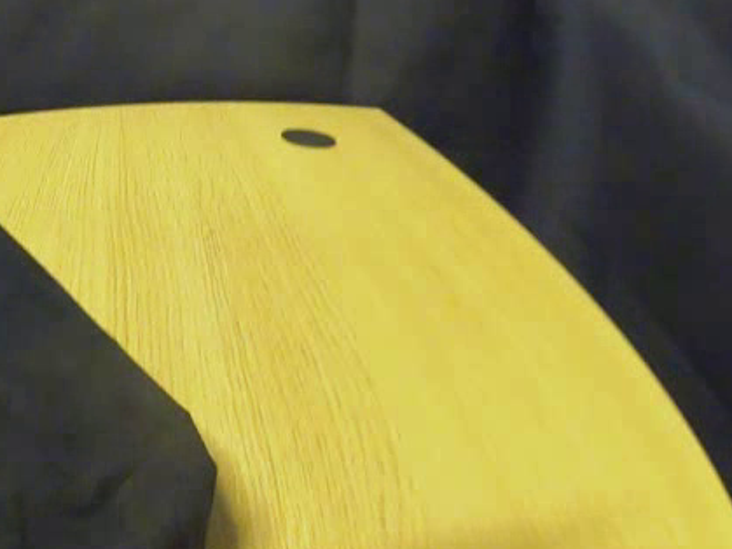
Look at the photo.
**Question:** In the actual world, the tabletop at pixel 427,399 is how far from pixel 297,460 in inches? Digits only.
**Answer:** 3.4

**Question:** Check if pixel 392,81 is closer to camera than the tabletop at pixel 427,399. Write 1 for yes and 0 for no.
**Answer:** 0

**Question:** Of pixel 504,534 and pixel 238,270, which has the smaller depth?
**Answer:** pixel 504,534

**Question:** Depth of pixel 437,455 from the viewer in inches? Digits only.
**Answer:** 10.6

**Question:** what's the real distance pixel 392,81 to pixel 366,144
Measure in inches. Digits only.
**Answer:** 9.0

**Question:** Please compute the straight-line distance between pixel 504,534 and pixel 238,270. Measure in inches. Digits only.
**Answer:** 9.3

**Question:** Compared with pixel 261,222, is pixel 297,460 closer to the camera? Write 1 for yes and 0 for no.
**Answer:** 1

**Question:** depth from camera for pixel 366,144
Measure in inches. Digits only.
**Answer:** 25.3

